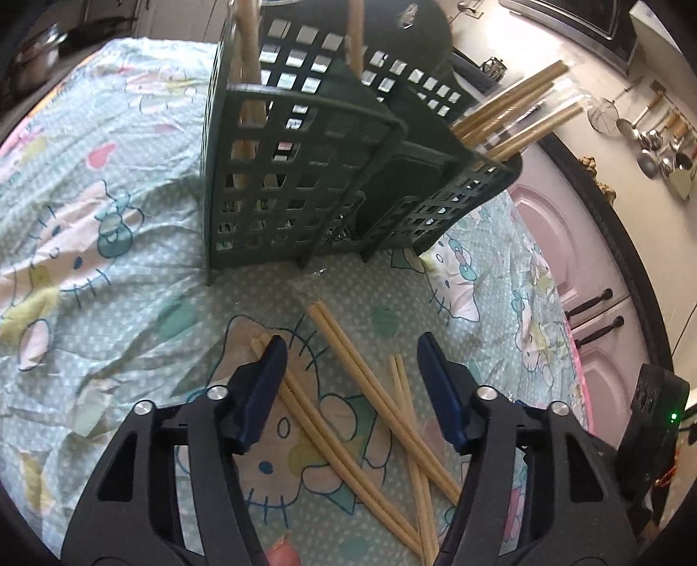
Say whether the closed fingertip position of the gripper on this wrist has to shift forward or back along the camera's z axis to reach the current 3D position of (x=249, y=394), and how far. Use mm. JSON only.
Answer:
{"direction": "back", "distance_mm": 54}

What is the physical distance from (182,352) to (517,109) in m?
0.240

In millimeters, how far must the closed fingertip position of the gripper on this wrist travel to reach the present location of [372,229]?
73

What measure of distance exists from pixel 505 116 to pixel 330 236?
143mm

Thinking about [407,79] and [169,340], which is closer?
[169,340]

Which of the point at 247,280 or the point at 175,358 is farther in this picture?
the point at 247,280

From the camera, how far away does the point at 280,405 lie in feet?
0.377

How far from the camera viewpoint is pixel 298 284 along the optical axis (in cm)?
15.4

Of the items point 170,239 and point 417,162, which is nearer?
point 417,162

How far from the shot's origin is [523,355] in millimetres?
225

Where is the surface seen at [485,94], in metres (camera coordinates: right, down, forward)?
(0.362, -0.481, 0.515)

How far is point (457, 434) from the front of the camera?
6.4cm

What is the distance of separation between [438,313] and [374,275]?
5.8 cm

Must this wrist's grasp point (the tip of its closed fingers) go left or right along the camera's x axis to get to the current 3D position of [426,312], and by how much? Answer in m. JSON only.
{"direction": "right", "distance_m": 0.057}

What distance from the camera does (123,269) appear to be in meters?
0.105

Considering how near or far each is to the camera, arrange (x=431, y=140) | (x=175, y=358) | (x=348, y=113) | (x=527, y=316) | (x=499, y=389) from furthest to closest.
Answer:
(x=527, y=316) > (x=499, y=389) > (x=431, y=140) > (x=175, y=358) > (x=348, y=113)

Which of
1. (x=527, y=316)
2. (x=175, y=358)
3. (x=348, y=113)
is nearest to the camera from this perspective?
(x=348, y=113)

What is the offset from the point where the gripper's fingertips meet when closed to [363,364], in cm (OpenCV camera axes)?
(0.8, 0.9, 0.2)

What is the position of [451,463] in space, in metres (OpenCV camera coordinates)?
(0.067, 0.122, 0.135)

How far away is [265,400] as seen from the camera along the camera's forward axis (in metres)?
0.085

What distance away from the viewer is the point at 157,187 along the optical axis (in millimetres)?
129

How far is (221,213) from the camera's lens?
9.3 cm

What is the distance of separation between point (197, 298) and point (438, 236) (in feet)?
0.567

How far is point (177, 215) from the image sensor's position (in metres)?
0.135

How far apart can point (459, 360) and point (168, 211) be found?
8.72 inches

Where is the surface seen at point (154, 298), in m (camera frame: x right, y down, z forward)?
(-0.097, 0.010, 0.109)

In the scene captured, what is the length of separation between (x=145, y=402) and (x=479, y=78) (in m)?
0.842
